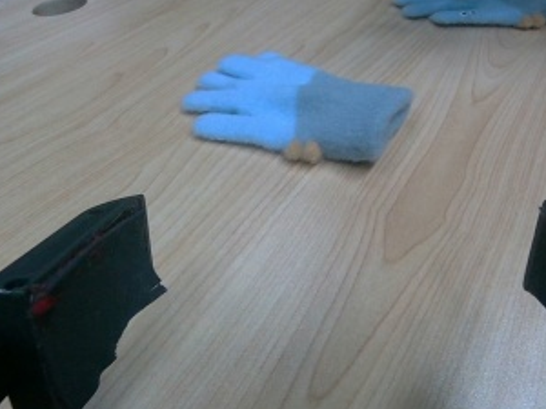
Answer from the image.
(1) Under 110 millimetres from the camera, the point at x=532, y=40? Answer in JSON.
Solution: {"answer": false}
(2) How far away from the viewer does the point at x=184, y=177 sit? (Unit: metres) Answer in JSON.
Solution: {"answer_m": 0.200}
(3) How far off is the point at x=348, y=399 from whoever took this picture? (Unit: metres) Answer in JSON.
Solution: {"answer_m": 0.121}
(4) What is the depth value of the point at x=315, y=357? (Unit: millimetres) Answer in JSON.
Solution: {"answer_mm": 131}
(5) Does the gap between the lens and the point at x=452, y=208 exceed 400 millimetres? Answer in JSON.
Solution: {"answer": false}
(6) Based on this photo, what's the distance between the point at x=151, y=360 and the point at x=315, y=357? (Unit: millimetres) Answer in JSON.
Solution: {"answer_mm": 55}
